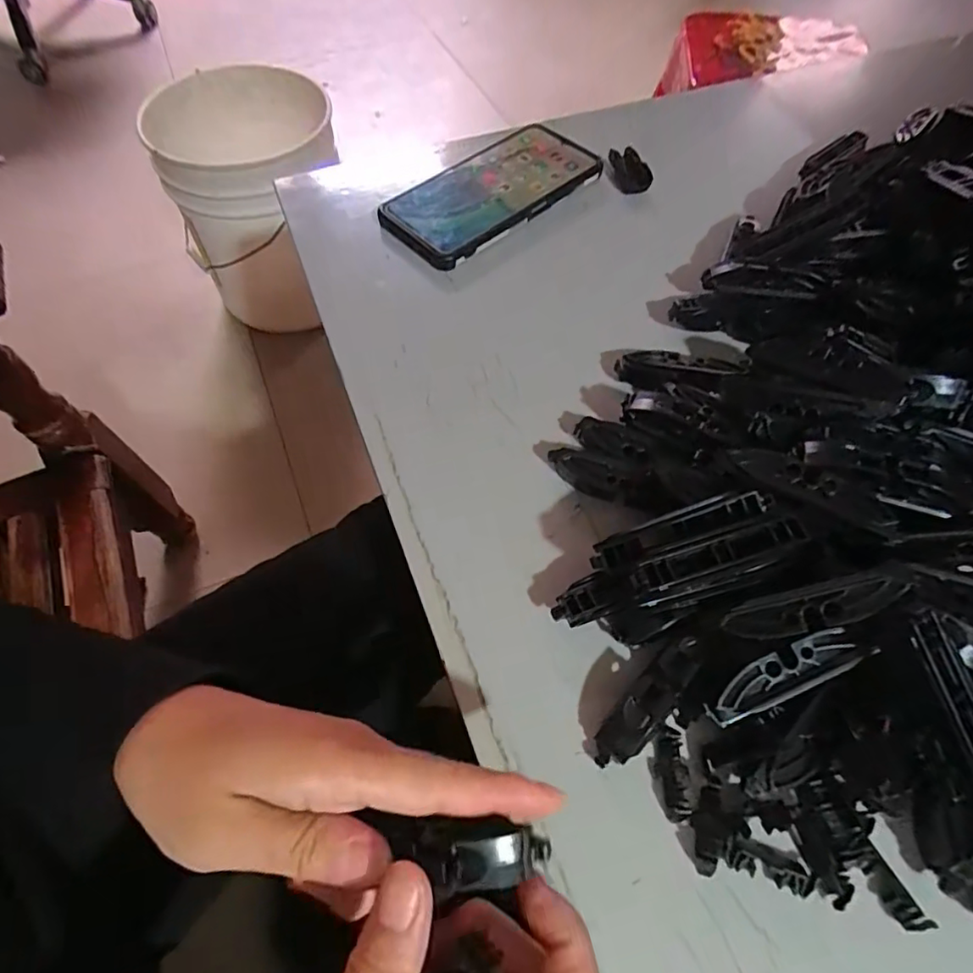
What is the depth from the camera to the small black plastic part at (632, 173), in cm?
44.1
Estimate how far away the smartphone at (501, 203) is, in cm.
42.1
